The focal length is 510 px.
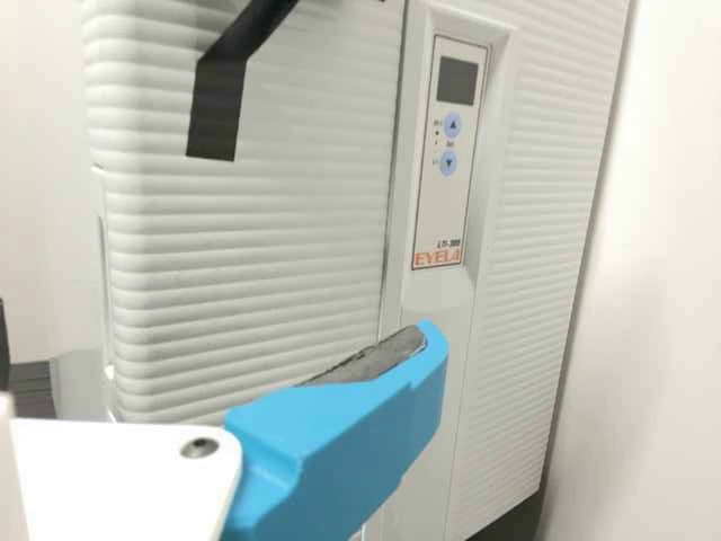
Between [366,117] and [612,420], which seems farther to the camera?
[612,420]

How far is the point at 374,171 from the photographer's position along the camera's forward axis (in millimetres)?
243

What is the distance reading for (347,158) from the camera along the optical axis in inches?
9.21

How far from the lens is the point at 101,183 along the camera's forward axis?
0.642 ft

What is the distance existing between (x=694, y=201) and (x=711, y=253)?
33 millimetres

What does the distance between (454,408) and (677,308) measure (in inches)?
6.07

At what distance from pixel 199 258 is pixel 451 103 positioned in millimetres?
148

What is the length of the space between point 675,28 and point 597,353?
0.22m

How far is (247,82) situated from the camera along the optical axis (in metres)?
0.20

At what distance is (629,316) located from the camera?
349 mm

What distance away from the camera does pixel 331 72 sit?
0.22 metres

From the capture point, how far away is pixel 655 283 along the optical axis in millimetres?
332

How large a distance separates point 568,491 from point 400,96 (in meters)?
0.34

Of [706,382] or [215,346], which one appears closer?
[215,346]

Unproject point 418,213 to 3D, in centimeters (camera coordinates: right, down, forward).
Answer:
(3.1, -3.0, 26.9)

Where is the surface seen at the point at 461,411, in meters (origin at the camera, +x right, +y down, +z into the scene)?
(0.064, 0.090, 0.322)

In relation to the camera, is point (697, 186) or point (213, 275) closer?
point (213, 275)

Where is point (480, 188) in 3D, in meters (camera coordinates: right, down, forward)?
(0.068, -0.045, 0.286)

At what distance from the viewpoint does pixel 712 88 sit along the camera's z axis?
29.3 centimetres

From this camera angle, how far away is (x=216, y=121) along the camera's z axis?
0.20m

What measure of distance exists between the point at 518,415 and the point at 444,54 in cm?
24.6
